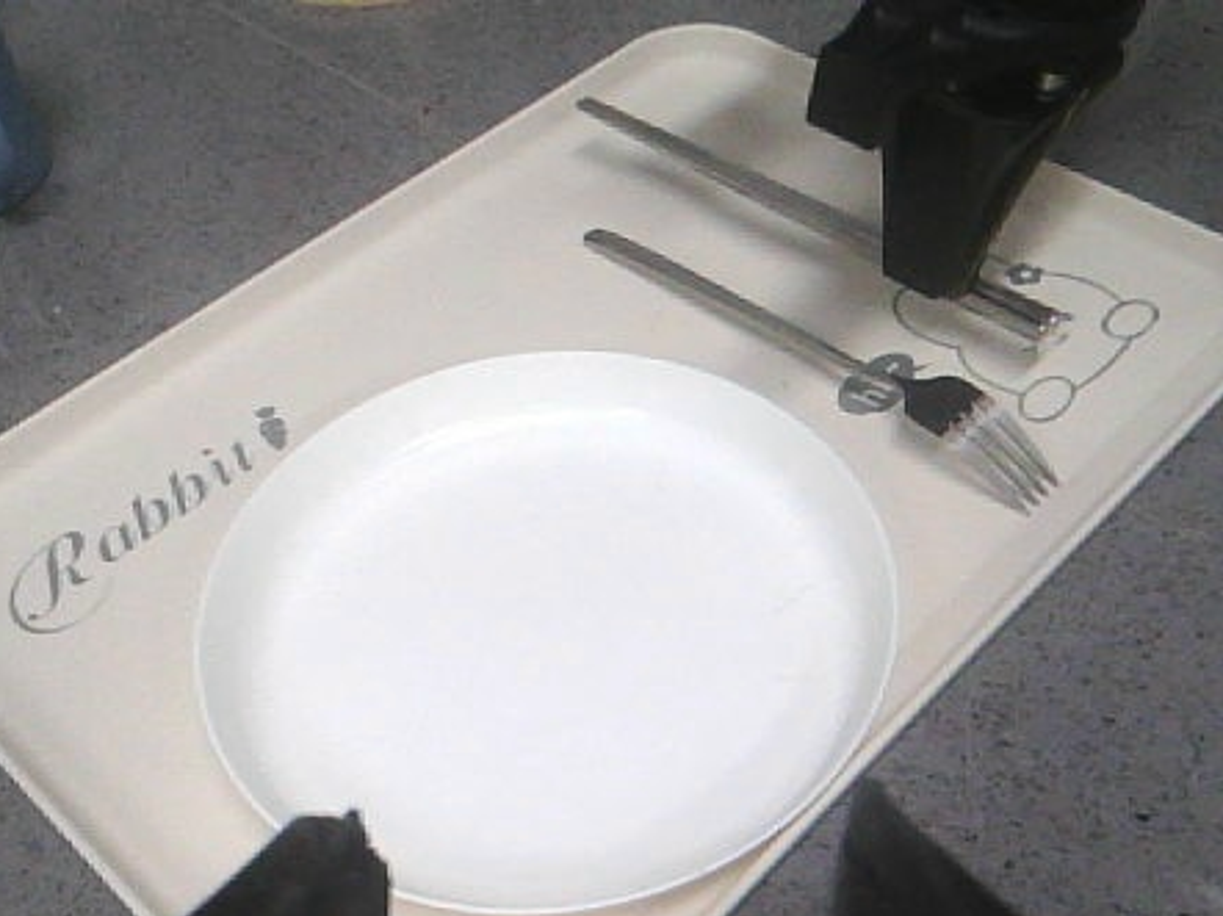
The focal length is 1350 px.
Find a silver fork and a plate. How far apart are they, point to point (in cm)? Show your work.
Silver fork: at (947, 402), depth ≈ 39.8 cm
Plate: at (554, 615), depth ≈ 37.3 cm
Offset across the image ≈ 13.0 cm
Depth offset = 39.8 - 37.3 = 2.5 cm
Total distance = √(offset across the image² + depth offset²) = √(13.0² + 2.5²) = 13.2 cm
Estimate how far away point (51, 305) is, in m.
0.474
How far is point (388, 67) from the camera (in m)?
0.554
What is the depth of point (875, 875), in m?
0.110
